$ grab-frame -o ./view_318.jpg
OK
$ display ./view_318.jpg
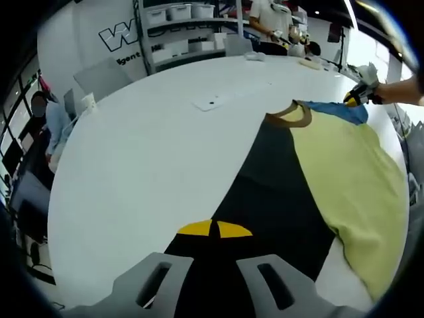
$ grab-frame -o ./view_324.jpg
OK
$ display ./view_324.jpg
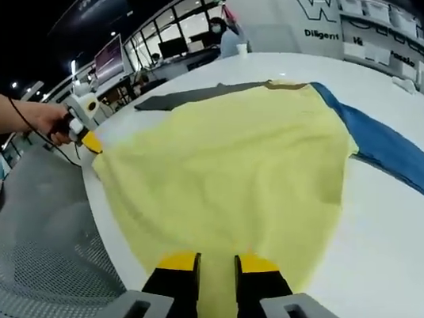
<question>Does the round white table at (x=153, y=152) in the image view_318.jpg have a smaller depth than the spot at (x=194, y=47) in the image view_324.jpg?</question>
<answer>yes</answer>
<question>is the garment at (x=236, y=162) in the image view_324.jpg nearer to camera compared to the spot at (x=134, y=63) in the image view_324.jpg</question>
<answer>yes</answer>
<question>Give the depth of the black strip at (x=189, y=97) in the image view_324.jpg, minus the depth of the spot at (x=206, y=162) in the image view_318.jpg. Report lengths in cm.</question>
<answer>25.1</answer>
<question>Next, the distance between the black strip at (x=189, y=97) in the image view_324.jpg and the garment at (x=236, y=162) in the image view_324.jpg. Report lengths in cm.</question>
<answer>31.6</answer>
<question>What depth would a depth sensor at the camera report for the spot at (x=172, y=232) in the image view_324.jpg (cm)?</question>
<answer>14.3</answer>
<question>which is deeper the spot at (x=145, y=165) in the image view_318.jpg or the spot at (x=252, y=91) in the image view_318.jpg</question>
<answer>spot at (x=252, y=91) in the image view_318.jpg</answer>
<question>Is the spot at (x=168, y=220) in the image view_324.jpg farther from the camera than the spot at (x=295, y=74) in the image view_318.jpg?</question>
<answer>no</answer>
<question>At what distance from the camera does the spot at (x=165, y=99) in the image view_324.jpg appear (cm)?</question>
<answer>49.3</answer>
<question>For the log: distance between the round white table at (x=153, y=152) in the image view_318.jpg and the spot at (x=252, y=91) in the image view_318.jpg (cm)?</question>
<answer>28.5</answer>
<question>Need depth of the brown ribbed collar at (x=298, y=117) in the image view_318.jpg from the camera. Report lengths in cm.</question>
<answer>23.7</answer>
